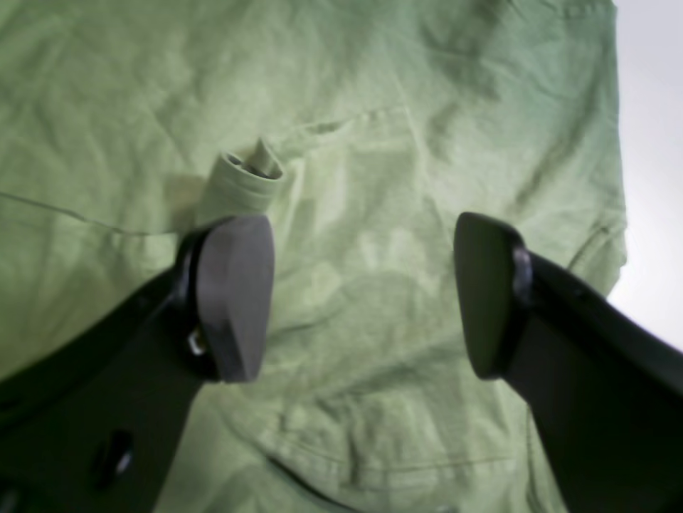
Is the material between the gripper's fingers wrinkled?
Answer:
Yes, it has creases and folds in it.
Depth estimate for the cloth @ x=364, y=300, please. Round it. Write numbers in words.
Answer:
eight inches
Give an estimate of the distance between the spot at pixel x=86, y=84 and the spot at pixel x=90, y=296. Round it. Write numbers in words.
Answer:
four inches
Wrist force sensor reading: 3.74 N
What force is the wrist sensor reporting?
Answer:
The wrist sensor is reporting 3.74 N.
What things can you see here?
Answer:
Wrinkled fabric, two dark gripper fingers, a pale surface
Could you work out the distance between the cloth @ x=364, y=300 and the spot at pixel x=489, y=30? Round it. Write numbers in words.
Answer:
seven inches
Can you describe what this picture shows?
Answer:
Two dark gripper fingers reach over a crumpled green cloth with visible seams, with a pale surface showing at the right.
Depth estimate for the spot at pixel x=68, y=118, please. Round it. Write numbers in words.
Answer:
seven inches
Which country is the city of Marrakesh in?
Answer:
Marrakesh is in Morocco.
